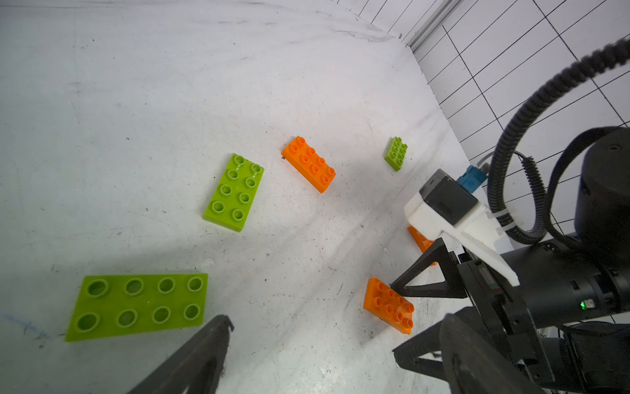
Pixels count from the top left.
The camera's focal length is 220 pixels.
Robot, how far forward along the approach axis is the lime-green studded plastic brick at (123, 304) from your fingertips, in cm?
around 2.6 centimetres
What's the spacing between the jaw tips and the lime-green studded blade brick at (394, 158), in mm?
around 318 millimetres
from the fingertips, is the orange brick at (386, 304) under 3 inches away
no
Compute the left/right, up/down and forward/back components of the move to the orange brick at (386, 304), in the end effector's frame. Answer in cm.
right 6.5 centimetres, then down 11.3 centimetres, then forward 9.9 centimetres
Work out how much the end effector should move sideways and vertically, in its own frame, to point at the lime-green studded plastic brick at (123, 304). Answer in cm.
left 11.8 centimetres, then down 2.2 centimetres
